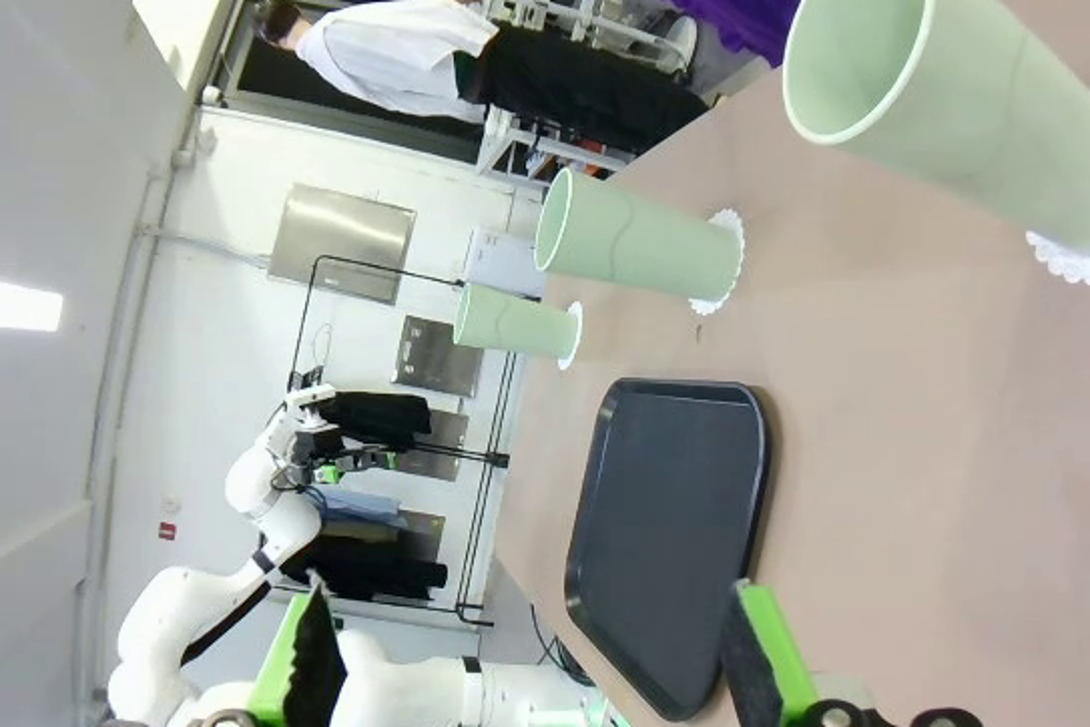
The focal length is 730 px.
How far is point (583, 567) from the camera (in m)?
0.782
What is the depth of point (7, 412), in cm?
279.0
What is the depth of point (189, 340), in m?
4.094
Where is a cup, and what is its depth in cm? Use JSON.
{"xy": [603, 231], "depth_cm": 56.6}
